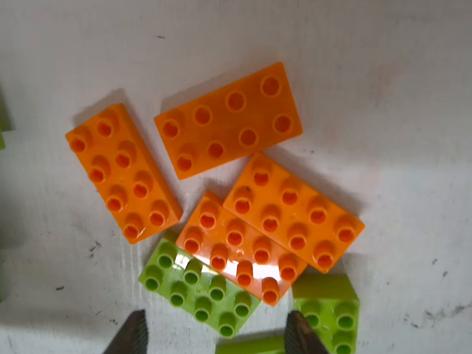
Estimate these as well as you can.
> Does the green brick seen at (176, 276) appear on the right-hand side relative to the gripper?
Nope
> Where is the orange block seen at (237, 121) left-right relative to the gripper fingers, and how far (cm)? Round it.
Right 1 centimetre
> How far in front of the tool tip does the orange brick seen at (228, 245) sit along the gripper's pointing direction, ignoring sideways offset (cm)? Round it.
6 centimetres
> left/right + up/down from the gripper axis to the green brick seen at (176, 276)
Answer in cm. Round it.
Left 2 centimetres, down 3 centimetres
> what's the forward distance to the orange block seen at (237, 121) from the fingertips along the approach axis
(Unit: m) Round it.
0.07 metres
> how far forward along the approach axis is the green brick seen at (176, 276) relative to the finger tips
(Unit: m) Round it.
0.05 metres
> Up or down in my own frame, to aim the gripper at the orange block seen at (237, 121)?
Up
